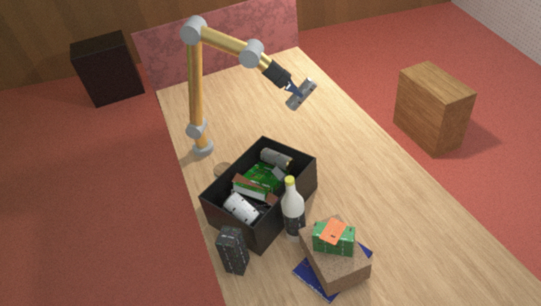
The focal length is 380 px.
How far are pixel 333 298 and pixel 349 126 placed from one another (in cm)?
84.9

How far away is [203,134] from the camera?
5.596ft

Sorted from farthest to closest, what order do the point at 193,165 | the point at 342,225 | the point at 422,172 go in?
the point at 193,165 → the point at 422,172 → the point at 342,225

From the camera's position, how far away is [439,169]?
8.613 feet

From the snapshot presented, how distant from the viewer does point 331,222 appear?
1.18m

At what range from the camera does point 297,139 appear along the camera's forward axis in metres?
1.76

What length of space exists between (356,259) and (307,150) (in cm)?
64.1

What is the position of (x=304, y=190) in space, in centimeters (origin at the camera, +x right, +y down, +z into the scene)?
(13.0, 14.3, 144.9)

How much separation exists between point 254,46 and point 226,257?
2.374 ft

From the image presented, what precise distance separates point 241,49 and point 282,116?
2.033 feet

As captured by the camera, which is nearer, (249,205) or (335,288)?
(335,288)

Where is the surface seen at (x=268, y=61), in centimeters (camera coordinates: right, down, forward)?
(-0.8, -32.8, 135.9)

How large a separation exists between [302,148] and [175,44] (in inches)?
37.66

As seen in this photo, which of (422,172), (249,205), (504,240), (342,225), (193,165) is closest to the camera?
(342,225)

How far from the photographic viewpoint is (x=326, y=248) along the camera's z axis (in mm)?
1187

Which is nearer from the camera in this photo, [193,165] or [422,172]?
[422,172]

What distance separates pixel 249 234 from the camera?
1.28m

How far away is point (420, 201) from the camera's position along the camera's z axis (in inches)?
56.37

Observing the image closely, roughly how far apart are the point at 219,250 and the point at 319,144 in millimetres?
731

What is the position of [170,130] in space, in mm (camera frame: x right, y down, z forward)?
(-513, -116, 1934)

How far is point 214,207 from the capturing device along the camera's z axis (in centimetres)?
132.6

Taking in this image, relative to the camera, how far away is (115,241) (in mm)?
2519

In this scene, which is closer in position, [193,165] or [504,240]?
[193,165]
